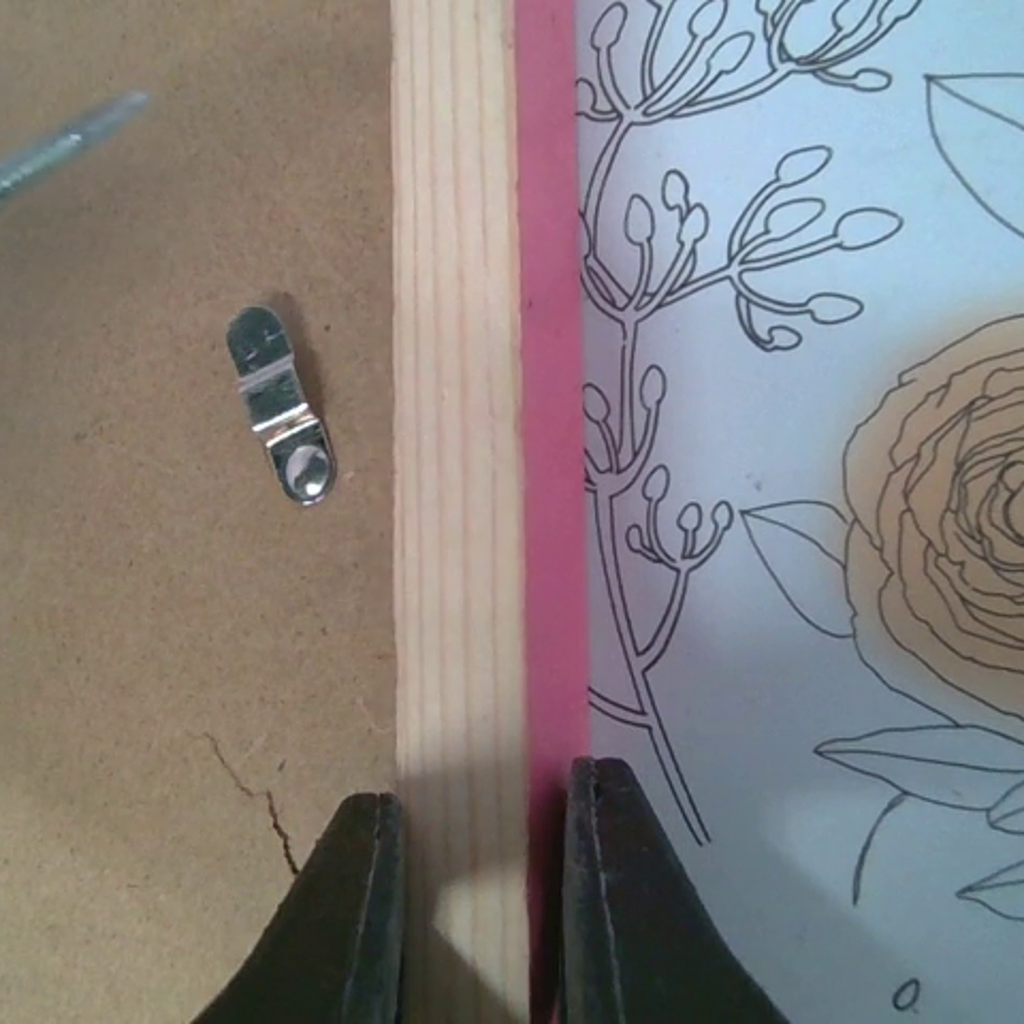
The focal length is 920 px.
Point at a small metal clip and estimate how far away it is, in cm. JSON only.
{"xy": [291, 432], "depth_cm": 10.7}
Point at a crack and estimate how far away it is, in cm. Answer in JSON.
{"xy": [259, 794], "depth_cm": 10.7}
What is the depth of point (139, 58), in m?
0.123
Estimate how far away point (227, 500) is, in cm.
11.1
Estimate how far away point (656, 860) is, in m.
0.070
